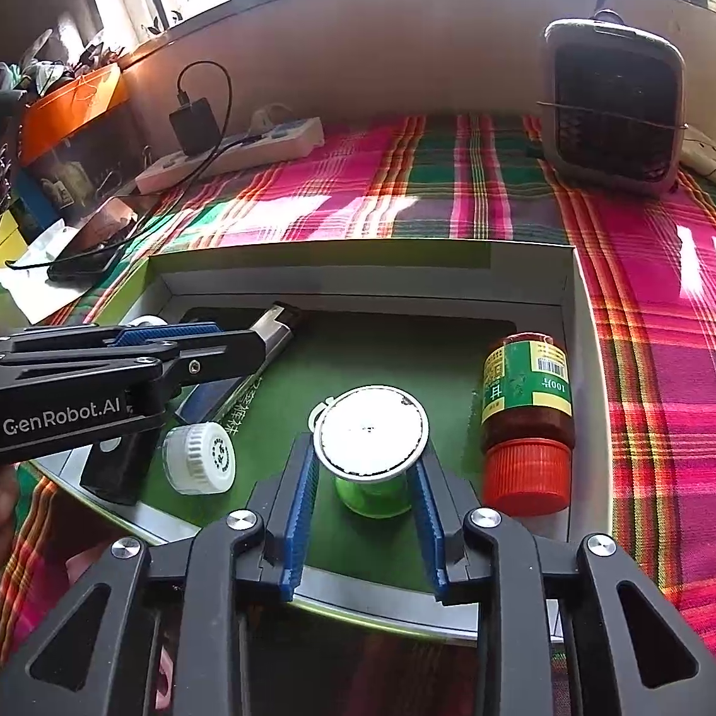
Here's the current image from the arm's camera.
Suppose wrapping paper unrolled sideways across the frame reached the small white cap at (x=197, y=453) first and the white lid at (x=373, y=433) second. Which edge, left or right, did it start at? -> left
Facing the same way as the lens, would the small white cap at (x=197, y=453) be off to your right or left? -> left
